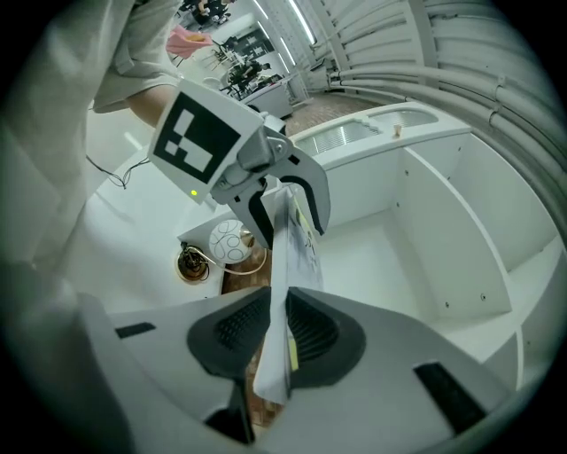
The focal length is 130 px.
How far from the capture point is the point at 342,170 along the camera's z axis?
0.29m

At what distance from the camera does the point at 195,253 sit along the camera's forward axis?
0.50 metres

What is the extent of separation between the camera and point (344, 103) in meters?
1.50

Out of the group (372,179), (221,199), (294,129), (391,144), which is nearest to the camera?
(221,199)

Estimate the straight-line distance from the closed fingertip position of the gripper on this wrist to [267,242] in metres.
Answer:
0.07

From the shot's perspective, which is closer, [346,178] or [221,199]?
[221,199]

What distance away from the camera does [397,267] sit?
1.000ft

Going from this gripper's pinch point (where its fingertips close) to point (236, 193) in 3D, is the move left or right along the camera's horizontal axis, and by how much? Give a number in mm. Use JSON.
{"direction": "left", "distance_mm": 41}

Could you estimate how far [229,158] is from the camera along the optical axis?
0.265 feet

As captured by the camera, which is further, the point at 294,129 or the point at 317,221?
the point at 294,129

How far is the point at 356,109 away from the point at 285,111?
1.25 meters

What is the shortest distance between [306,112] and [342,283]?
253.7 centimetres

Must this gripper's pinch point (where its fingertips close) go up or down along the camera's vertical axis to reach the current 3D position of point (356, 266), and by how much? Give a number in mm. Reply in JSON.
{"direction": "down", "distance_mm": 80}

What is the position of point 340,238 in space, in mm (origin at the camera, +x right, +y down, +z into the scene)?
(205, 56, 439)

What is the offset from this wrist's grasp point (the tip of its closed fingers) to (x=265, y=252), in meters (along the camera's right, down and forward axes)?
(-0.069, 0.088, 0.519)

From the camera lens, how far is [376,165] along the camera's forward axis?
278mm

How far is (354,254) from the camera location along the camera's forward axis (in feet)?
1.27

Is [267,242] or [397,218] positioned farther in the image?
[397,218]

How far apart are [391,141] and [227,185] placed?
36.1 cm

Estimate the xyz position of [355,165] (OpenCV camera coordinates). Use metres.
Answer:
(0.178, -0.137, 0.283)

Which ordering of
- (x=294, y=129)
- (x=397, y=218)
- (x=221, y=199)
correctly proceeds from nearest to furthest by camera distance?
(x=221, y=199), (x=397, y=218), (x=294, y=129)

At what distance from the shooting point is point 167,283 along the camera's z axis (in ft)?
1.28

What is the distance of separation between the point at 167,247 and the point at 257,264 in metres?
0.39

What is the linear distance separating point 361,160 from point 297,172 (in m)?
0.24

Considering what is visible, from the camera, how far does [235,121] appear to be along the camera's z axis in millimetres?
67

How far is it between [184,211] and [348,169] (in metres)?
0.68

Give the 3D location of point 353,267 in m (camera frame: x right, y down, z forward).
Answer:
(0.219, 0.136, 0.370)
